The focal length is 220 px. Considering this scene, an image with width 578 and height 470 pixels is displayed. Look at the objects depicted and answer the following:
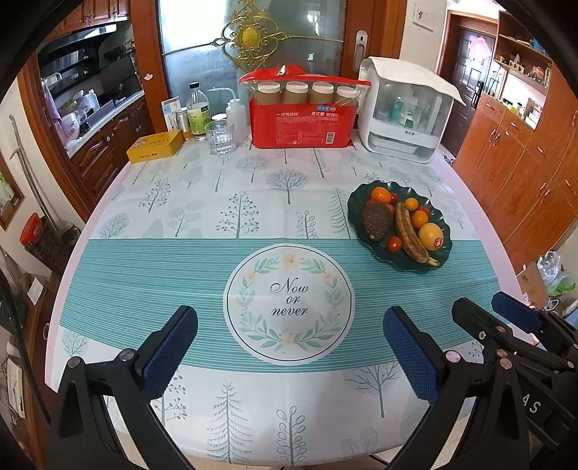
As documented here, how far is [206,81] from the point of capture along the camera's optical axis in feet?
1.872

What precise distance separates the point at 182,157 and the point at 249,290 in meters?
0.477

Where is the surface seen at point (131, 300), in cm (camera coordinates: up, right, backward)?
(-9.8, -27.8, -31.6)

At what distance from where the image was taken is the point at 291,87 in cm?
44.2

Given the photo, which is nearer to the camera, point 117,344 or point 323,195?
point 117,344

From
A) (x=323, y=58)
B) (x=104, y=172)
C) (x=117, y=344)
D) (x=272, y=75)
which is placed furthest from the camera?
(x=104, y=172)

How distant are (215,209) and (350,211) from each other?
27.4 cm

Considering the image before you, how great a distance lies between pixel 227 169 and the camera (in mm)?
531

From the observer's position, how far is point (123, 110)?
1177 mm

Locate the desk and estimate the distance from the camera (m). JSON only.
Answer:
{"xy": [202, 203], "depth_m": 0.457}

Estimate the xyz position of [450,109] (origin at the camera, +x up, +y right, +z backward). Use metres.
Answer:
(0.391, 0.471, -0.419)

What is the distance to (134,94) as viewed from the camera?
1.335m

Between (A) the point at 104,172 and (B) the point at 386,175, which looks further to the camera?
(A) the point at 104,172

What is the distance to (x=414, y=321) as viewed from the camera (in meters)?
0.309

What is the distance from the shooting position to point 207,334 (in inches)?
11.66

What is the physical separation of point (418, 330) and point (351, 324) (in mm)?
248

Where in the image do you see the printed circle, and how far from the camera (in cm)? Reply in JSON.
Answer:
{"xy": [289, 302], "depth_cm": 33.2}

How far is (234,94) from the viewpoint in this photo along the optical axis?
52.9cm

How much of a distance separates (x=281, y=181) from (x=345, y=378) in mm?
419
